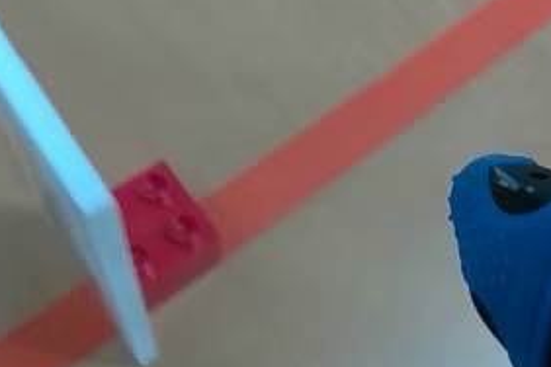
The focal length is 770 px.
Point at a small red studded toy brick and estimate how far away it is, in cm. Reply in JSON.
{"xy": [172, 239], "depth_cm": 23.2}
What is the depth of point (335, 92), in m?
0.26
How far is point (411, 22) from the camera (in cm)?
27.0
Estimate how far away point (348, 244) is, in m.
0.24
